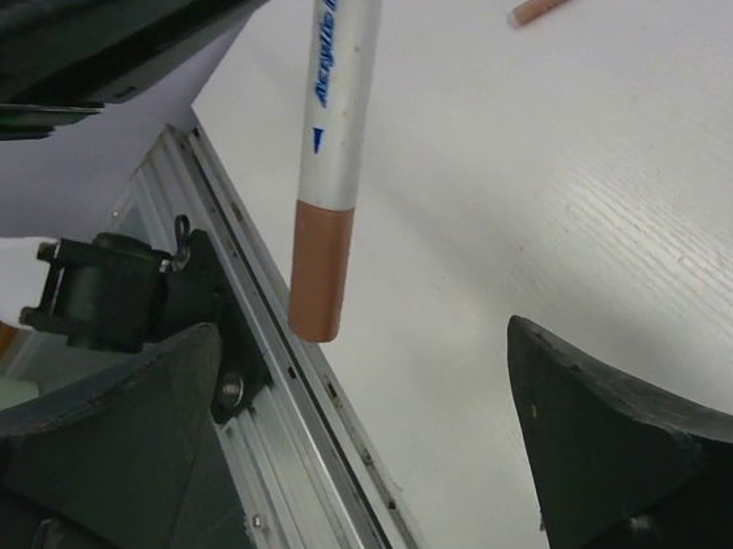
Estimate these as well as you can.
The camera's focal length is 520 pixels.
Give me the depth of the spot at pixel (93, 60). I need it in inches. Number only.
3.8
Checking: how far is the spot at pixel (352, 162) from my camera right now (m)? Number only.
0.102
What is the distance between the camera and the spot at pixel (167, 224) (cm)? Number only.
57.5
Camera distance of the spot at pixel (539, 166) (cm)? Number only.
30.9
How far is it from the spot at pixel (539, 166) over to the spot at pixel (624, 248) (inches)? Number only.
2.9
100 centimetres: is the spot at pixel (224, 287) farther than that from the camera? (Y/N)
N
